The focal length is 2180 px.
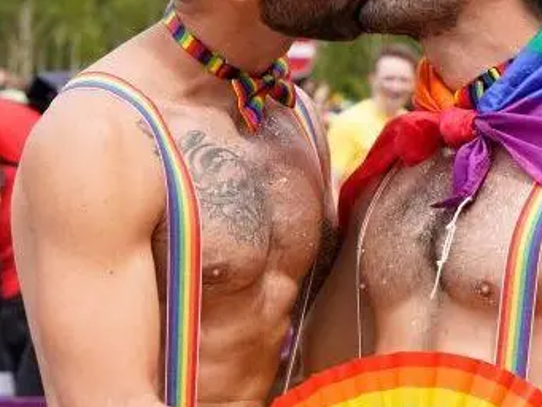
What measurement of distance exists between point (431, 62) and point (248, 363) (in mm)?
638

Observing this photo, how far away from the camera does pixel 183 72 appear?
12.7 ft

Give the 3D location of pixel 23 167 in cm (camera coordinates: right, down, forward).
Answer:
(-42, -6, 373)

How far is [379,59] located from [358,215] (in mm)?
6748

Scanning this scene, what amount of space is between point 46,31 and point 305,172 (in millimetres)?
40014

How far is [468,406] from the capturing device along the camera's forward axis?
10.4 feet

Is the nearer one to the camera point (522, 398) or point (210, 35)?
point (522, 398)

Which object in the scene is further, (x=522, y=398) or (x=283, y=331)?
(x=283, y=331)

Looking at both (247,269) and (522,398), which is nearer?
(522,398)

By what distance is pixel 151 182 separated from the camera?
3.66 meters

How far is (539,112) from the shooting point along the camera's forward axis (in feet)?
12.1

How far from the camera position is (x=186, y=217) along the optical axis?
3.69 metres

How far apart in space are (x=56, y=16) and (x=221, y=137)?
37.8 meters

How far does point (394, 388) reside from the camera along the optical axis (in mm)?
3176

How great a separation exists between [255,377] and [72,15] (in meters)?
36.7

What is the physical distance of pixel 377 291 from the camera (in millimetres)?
3866

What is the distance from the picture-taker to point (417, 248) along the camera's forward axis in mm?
3786

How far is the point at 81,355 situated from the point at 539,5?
105cm

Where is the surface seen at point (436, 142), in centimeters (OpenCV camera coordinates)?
(29, -11, 386)

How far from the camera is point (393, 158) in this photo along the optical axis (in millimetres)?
3993

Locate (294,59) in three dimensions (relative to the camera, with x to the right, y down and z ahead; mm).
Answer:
(175, -1056, 16036)
